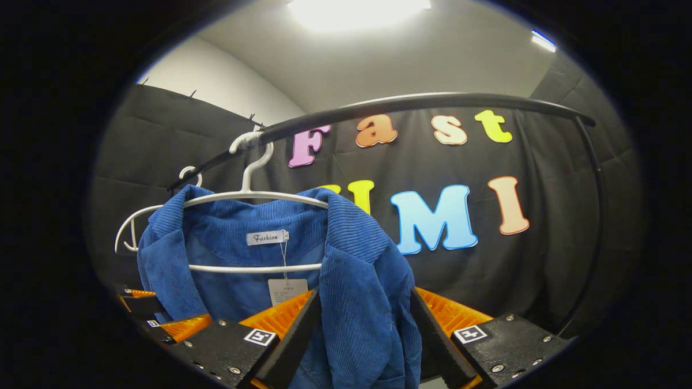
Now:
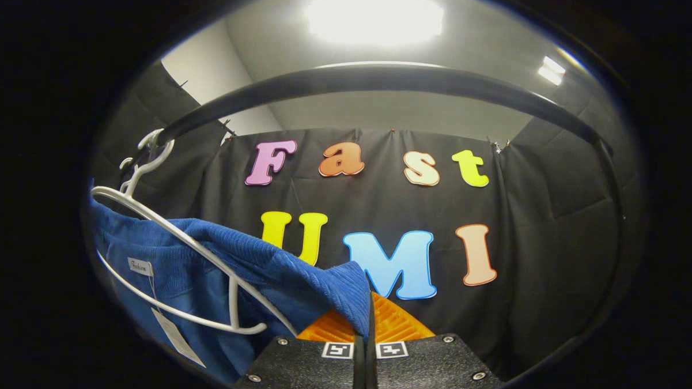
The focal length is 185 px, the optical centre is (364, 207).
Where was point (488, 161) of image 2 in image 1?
[509, 118]
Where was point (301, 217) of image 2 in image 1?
[349, 186]
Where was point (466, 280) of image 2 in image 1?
[502, 230]
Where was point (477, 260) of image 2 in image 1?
[510, 210]
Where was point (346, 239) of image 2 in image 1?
[393, 199]
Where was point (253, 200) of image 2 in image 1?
[301, 179]
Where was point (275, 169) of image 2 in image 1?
[314, 148]
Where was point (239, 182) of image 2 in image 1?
[283, 166]
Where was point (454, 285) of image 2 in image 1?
[493, 234]
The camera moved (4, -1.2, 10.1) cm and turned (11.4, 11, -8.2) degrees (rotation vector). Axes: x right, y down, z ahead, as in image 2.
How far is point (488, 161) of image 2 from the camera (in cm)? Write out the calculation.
Same point in image 1: (509, 118)
Lens distortion: too large to triangulate
Estimated depth ≈ 89.7 cm
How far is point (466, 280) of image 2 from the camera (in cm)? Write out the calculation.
Same point in image 1: (502, 230)
Lens distortion: too large to triangulate
Estimated depth ≈ 61.2 cm
